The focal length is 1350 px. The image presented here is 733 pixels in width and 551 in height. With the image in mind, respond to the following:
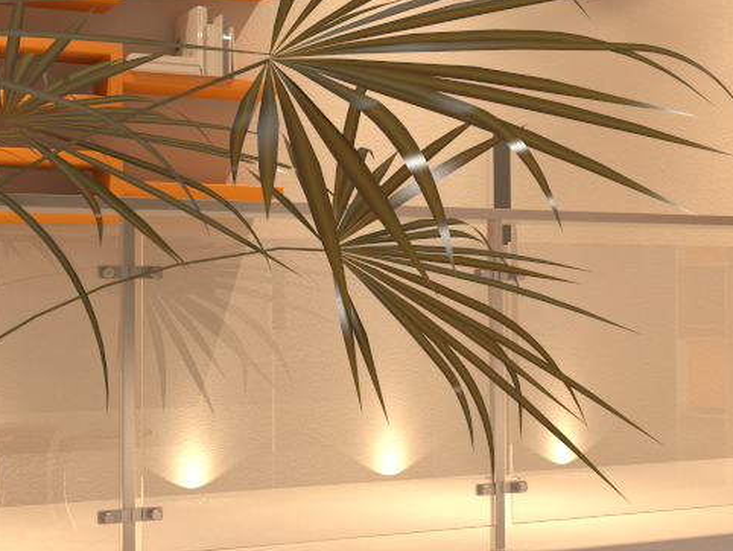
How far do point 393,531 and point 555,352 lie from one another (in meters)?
0.66

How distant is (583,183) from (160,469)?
9.14 ft

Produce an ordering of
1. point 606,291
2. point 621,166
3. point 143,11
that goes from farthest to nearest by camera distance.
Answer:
point 621,166
point 143,11
point 606,291

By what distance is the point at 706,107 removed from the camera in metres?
5.70

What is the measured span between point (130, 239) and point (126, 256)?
0.13 feet

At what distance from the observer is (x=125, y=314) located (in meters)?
3.10

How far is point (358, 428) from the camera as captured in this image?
3.34m

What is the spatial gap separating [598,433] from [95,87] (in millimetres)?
2037

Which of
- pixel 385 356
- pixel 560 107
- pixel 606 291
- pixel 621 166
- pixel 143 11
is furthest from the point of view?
pixel 621 166

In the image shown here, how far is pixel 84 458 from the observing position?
3.03m

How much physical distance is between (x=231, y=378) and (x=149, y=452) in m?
0.26

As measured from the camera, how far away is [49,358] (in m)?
3.00

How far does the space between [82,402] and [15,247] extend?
0.38 metres

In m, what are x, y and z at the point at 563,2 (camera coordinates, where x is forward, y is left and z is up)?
(5.39, -0.78, 1.09)

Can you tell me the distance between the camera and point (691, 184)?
566cm

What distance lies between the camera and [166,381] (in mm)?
3120

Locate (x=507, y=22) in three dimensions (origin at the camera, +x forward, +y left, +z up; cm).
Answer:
(527, -55, 99)

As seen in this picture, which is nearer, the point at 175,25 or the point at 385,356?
the point at 385,356

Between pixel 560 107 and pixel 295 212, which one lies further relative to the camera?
pixel 295 212

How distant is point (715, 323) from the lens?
3.86m

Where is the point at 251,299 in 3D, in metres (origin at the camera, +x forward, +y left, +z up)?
(3.22, 0.28, -0.06)

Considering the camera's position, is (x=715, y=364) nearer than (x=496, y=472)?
No

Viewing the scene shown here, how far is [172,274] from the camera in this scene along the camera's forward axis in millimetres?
3134
